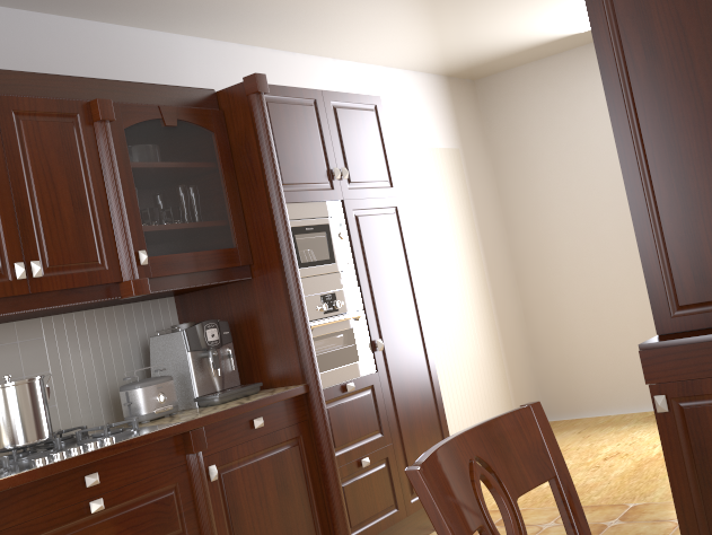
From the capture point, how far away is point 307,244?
4.10 meters

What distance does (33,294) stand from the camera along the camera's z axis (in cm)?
307

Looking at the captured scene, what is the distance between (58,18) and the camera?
3.95 m

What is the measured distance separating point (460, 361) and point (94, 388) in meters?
2.92

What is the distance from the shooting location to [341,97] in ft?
14.8

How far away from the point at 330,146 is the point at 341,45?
1207 mm

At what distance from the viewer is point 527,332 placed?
7.06 meters

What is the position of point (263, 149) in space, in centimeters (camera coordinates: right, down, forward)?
(-36, -46, 387)

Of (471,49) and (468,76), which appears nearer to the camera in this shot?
(471,49)

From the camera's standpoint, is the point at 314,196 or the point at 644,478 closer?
the point at 314,196

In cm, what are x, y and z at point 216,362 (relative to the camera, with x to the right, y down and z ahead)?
(-53, 36, 374)

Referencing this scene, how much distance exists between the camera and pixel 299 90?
4.24 metres

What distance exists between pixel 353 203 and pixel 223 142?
741 mm

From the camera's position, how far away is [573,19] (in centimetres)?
587

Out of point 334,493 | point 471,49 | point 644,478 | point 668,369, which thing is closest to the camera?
point 668,369

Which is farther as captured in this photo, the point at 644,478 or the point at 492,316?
the point at 492,316

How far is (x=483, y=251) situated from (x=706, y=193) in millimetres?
3683

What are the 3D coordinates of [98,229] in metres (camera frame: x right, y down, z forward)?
(-0.86, -0.13, 3.32)

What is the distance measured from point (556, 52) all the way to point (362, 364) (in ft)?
11.0

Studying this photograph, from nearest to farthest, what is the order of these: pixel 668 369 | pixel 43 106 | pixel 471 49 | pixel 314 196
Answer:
pixel 668 369 < pixel 43 106 < pixel 314 196 < pixel 471 49

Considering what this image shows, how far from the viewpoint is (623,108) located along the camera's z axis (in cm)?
316

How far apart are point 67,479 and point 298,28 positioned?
2.72m

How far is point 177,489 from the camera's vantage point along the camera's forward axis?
3.25 meters
